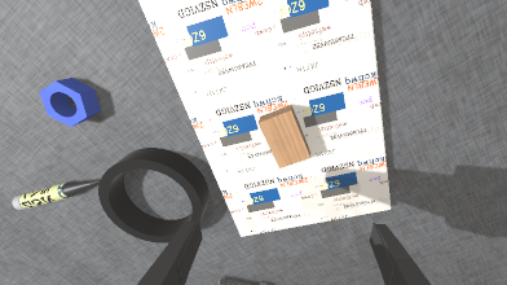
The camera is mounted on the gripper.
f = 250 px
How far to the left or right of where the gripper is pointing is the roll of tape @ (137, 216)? Left by 15.1cm.
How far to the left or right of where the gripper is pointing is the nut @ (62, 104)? Left by 18.7cm.
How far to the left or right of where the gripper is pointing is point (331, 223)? Right by 4.8cm.
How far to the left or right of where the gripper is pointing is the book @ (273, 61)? Left by 1.0cm.
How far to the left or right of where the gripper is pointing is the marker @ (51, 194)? Left by 22.5cm.
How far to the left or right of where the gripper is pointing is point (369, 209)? Right by 8.0cm.
